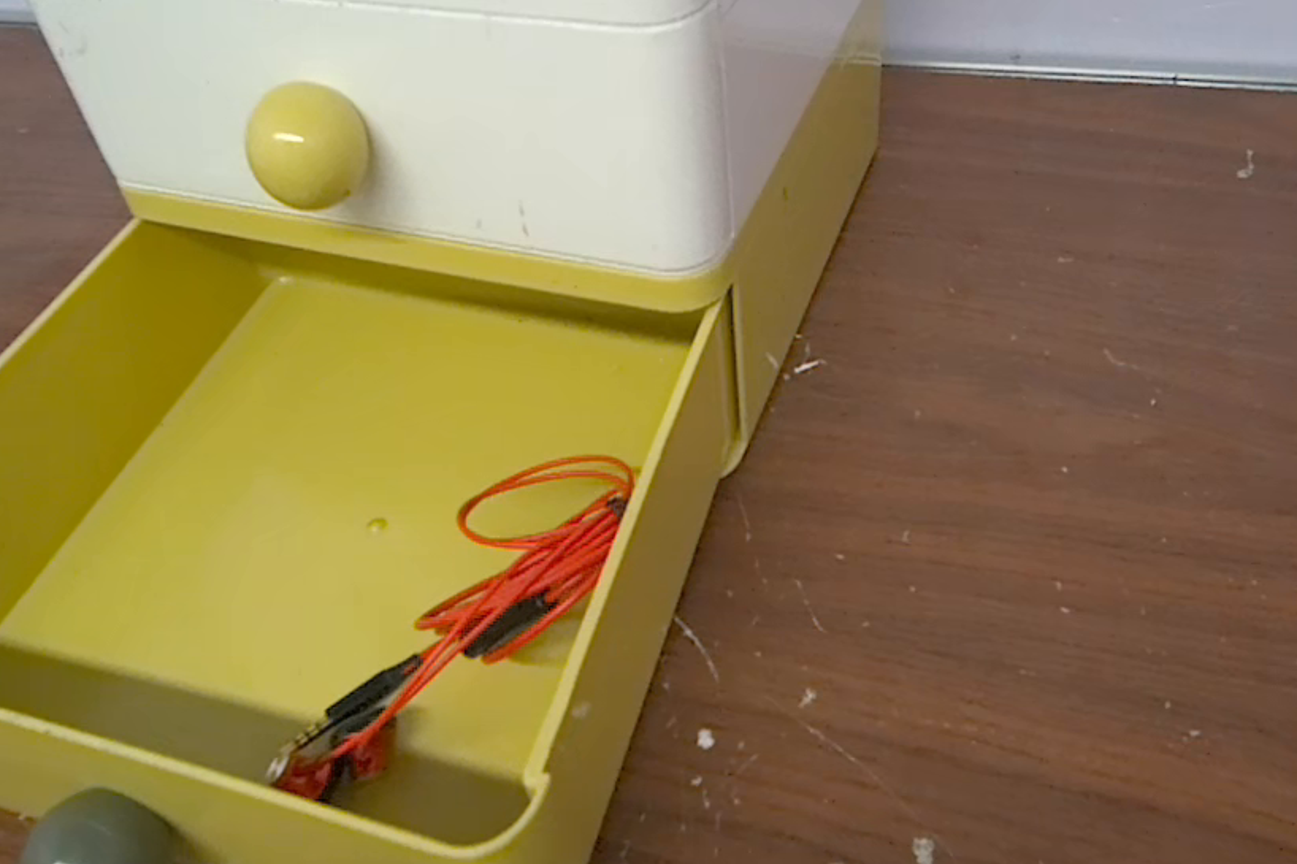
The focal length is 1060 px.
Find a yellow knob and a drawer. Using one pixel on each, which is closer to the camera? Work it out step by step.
Yellow knob: pixel (306, 127), depth ≈ 25.9 cm
Drawer: pixel (157, 542), depth ≈ 32.7 cm
Comparison: 25.9 < 32.7
Closer: yellow knob
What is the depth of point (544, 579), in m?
0.294
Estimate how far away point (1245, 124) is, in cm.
44.0
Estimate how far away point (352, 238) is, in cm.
29.9
